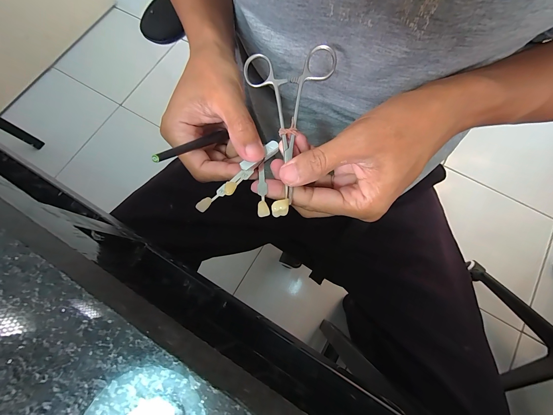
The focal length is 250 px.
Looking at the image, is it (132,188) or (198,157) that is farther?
(132,188)

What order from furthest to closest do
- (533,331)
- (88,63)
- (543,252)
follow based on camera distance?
(88,63)
(543,252)
(533,331)

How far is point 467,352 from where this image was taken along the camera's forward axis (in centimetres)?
30.9

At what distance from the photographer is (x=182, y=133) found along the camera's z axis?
0.192 metres

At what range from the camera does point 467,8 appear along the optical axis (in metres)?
0.149

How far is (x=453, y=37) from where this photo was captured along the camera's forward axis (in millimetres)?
167

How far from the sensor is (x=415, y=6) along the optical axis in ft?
0.514

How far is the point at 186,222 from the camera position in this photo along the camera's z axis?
39.6cm

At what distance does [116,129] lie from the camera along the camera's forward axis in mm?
1084

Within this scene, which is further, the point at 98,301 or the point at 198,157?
the point at 198,157

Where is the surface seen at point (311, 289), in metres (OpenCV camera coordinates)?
(0.111, 0.258, 0.789)

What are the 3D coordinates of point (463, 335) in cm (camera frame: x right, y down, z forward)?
(24.0, 16.4, 32.1)

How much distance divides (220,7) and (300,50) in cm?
11.9

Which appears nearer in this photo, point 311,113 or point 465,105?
point 465,105

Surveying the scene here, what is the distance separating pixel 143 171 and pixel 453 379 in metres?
1.329

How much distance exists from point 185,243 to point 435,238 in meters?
0.381

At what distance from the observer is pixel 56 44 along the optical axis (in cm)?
105.8

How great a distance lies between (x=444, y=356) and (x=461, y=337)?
3.2cm

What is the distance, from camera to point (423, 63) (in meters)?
0.190

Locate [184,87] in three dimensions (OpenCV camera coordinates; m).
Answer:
(-0.072, -0.095, 0.196)

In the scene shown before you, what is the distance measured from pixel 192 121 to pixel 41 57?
52.44 inches

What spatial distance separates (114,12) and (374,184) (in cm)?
155.6

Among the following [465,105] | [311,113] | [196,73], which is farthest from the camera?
[311,113]
